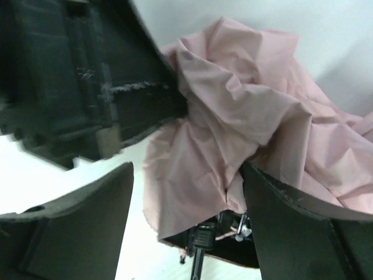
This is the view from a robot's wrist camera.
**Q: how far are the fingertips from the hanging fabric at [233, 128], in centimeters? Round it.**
approx. 4cm

